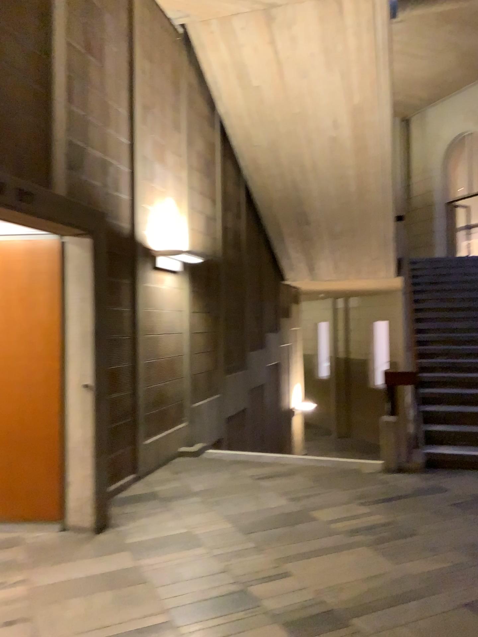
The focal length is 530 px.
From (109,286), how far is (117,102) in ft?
5.67

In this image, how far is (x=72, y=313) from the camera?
12.1 feet

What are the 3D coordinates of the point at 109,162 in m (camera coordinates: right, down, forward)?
(-1.15, -1.35, 4.78)

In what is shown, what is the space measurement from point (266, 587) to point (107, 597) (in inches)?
33.1

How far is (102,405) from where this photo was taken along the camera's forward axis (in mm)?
4637

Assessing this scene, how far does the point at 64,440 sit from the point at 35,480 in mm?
356

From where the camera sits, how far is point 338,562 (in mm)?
3137

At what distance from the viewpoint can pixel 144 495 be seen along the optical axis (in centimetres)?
448

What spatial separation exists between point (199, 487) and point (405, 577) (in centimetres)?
212

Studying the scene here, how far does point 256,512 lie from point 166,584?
4.00 feet

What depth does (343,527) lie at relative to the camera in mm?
3676

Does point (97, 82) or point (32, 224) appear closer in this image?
point (32, 224)

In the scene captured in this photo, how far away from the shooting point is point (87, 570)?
10.2ft

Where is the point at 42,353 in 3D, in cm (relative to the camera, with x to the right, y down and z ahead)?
(-137, 29, 372)

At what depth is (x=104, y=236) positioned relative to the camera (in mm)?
4625

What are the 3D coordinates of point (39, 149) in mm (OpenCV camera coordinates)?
(-1402, -1149, 3762)

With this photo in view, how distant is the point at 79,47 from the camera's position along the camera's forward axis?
4293 millimetres

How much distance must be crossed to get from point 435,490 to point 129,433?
2.75 m

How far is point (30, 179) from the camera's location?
3.65 m
